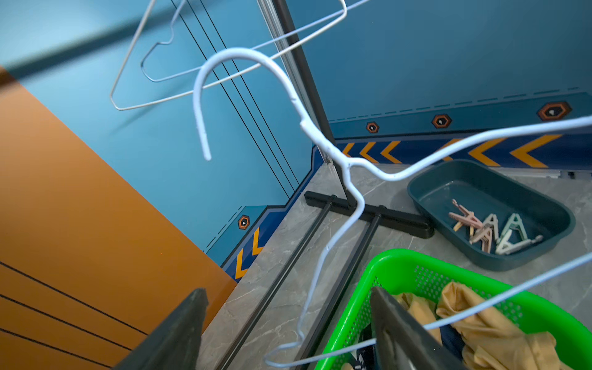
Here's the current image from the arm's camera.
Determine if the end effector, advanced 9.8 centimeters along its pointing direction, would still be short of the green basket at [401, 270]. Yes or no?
Yes.
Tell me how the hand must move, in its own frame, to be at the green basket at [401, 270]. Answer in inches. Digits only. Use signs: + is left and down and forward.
-8.5, 9.2, 8.7
